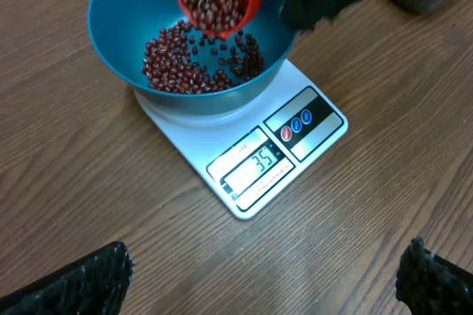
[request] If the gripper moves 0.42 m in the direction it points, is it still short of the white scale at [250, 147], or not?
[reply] no
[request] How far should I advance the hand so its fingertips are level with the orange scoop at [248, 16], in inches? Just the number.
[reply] 6.2
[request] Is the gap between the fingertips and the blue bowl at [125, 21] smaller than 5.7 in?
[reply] no
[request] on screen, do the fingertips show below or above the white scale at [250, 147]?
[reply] below
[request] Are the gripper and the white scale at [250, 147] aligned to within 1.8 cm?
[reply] no
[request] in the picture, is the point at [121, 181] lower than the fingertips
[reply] no
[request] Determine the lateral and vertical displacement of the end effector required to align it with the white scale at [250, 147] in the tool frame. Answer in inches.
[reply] 0.8 left / 1.6 down
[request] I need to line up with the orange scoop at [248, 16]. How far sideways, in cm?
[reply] 1.5 left
